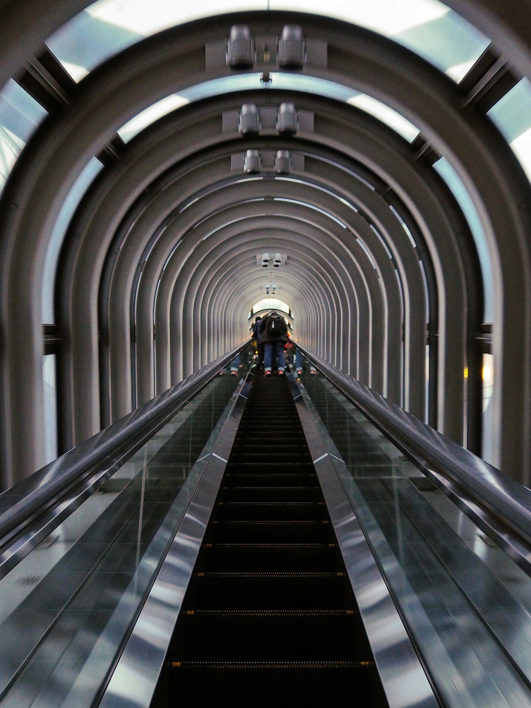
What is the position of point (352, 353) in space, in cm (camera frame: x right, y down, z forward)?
(287, -2, 2173)

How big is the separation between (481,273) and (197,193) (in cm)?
723

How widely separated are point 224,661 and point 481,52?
652 cm

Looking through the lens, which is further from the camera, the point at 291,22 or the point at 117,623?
the point at 291,22

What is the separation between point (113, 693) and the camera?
8.70ft

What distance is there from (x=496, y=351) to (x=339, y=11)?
4284mm

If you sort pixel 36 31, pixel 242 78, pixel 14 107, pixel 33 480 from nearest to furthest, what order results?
pixel 33 480 < pixel 36 31 < pixel 14 107 < pixel 242 78

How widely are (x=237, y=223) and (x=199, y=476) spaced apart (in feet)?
52.8

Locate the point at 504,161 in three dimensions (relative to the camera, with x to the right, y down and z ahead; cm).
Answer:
(282, -227, 787)

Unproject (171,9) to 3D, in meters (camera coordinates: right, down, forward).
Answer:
(-1.03, -3.77, 7.38)

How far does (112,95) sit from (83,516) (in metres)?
6.51

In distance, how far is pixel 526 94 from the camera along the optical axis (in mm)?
7156

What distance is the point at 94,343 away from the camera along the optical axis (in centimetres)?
1135

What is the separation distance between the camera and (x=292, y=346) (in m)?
19.4

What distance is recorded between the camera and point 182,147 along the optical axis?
36.6 feet

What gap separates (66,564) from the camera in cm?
268

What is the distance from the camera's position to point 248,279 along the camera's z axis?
37492 mm

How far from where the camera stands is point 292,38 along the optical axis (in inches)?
289

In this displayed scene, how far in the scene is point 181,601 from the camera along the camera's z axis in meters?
3.66

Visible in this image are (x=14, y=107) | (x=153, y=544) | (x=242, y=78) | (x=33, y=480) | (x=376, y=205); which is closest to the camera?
(x=33, y=480)

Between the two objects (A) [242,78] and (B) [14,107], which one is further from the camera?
(A) [242,78]

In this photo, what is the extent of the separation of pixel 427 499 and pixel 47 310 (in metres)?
8.75
